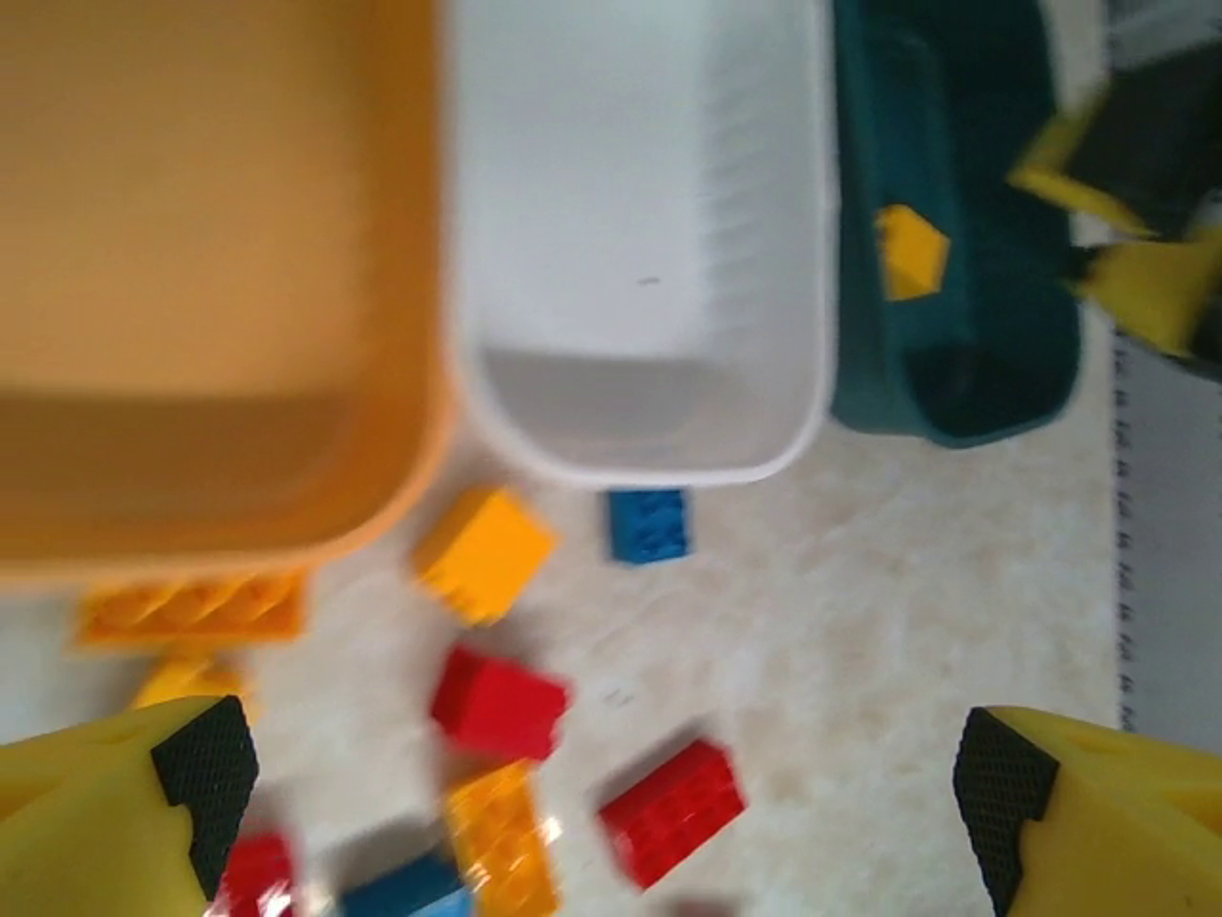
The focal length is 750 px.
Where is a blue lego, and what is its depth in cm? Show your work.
Pixel: (646, 516)
Opposite edges: (611, 529), (686, 523)
Size in pixels = √((686 − 611)² + (529 − 523)²) = 75 px
Real size ≈ 3.2 cm
Depth = focal length × real size / size in pixels = 750 × 3.2 / 75 = 32.0 cm
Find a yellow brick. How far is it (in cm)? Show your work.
Pixel: (485, 549)
Opposite edges: (442, 601), (525, 508)
Size in pixels = √((525 − 442)² + (601 − 508)²) = 125 px
Real size ≈ 4.3 cm
Depth = focal length × real size / size in pixels = 750 × 4.3 / 125 = 25.8 cm
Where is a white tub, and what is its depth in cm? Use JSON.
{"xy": [642, 201], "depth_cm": 33.4}
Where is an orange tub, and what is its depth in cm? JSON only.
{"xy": [222, 396], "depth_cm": 24.8}
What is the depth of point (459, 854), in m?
0.278
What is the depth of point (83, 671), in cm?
23.0
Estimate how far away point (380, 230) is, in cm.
26.1
